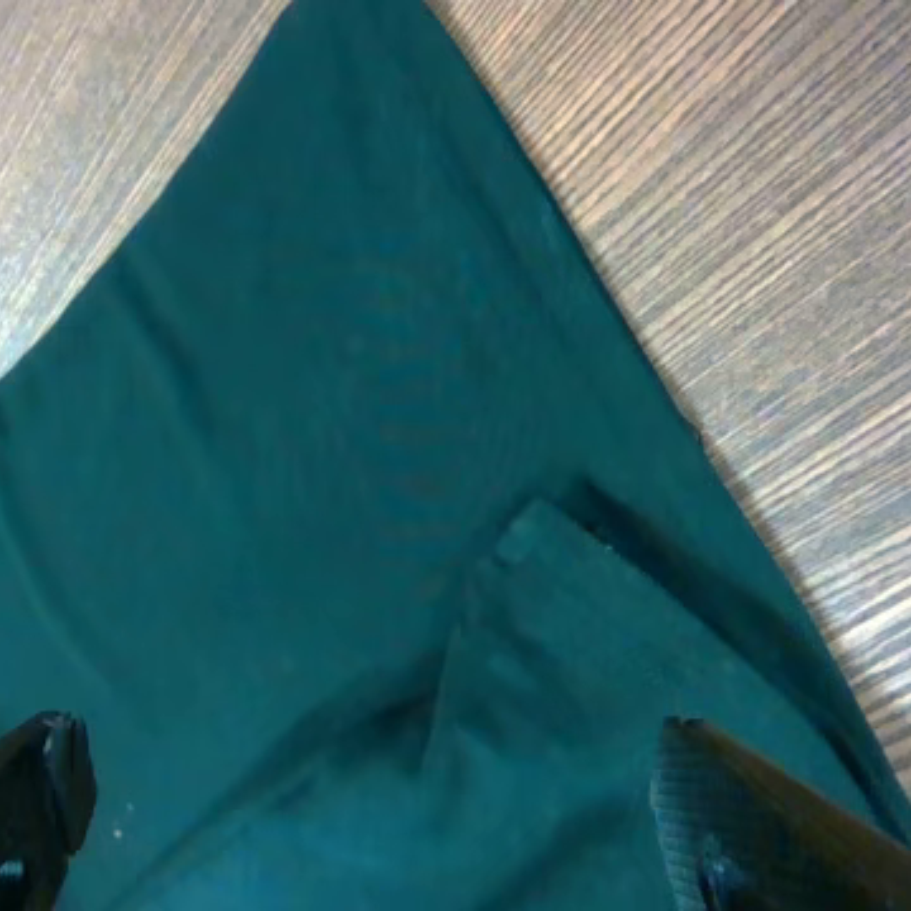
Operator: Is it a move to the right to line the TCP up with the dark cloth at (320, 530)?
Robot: No.
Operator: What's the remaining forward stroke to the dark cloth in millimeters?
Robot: 173 mm.
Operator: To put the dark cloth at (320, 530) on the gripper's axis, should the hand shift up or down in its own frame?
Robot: Down.
